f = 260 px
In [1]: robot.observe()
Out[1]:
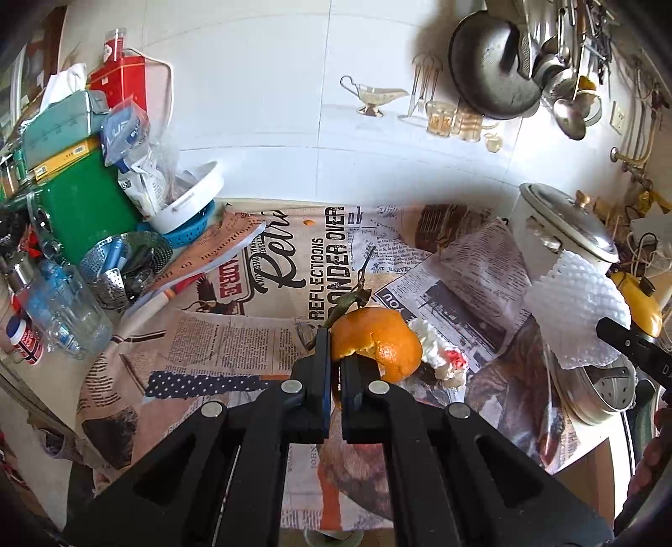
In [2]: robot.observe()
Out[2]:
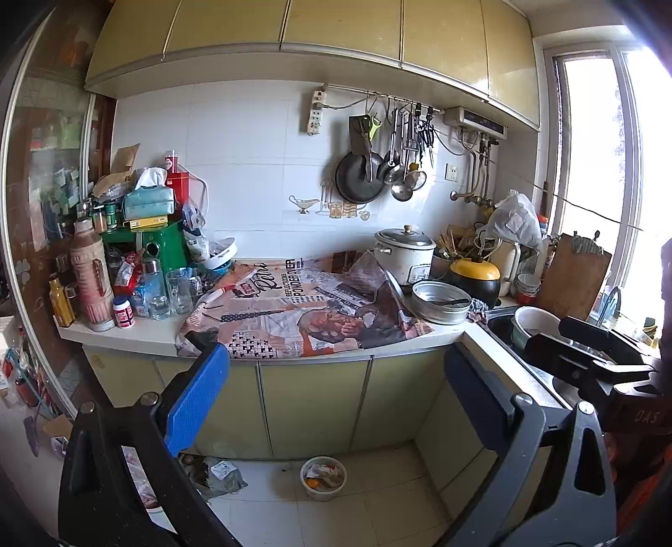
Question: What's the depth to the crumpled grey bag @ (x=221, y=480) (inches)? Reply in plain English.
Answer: The camera depth at the crumpled grey bag @ (x=221, y=480) is 30 inches.

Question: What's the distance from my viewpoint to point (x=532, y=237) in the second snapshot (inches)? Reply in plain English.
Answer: In camera coordinates, point (x=532, y=237) in the second snapshot has a depth of 35 inches.

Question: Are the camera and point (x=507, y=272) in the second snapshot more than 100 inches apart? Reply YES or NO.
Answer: NO

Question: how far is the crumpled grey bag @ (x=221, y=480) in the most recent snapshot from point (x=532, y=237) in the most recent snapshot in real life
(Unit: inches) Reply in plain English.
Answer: A straight line from point (x=532, y=237) in the most recent snapshot to the crumpled grey bag @ (x=221, y=480) in the most recent snapshot would be 68 inches long.

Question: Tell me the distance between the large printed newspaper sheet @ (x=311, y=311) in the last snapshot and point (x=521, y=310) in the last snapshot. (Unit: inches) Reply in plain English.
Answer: The segment joining the large printed newspaper sheet @ (x=311, y=311) in the last snapshot and point (x=521, y=310) in the last snapshot has a length of 31 inches.

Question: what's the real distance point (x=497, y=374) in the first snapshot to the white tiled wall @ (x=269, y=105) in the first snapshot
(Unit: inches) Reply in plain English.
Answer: Point (x=497, y=374) in the first snapshot and the white tiled wall @ (x=269, y=105) in the first snapshot are 24 inches apart.

